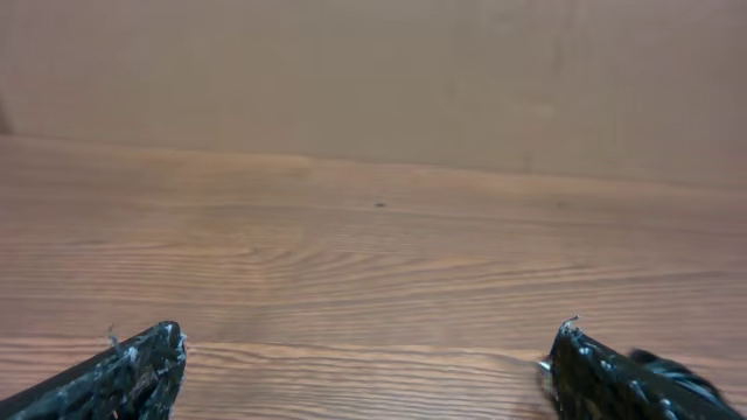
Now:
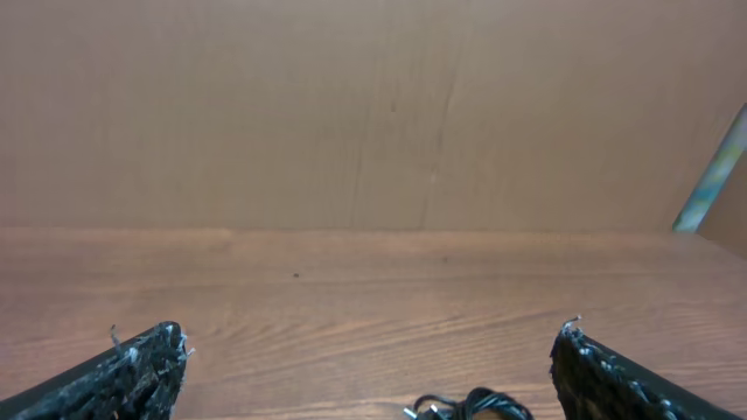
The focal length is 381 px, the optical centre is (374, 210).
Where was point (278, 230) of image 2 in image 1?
[356, 161]
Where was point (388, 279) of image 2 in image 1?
[488, 218]
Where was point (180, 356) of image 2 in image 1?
on the gripper
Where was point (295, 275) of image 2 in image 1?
[377, 206]
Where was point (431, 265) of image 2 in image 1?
[540, 208]
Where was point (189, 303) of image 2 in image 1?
[257, 223]
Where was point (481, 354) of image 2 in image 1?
[624, 311]
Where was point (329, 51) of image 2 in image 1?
out of view
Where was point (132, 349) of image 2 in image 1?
on the gripper
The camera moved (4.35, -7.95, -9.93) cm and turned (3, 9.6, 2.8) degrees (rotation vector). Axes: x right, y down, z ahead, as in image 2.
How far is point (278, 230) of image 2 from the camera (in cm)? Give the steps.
Match in image 1: (356, 161)
Lens distortion: small
Without the rotation = (356, 161) rotated by (-3, -9.6, -2.8) degrees = (289, 183)
Parallax in y = 183 − 230 = -47 px
Pixels from centre = 183 − 210 = -27 px
Depth = (focal length × move down − pixels from centre × move ahead) / parallax = (381 × (-7.95) − (-27) × (-9.93)) / (-47) = (-3028.95 − 268.11) / (-47) = -3297.06 / (-47) = 70.2 cm
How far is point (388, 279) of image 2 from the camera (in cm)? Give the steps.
Match in image 1: (488, 218)
Lens distortion: small
Without the rotation = (488, 218) rotated by (-3, -9.6, -2.8) degrees = (422, 234)
Parallax in y = 234 − 279 = -45 px
Pixels from centre = 234 − 210 = 24 px
Depth = (focal length × move down − pixels from centre × move ahead) / parallax = (381 × (-7.95) − 24 × (-9.93)) / (-45) = (-3028.95 − (-238.32)) / (-45) = -2790.63 / (-45) = 62.0 cm
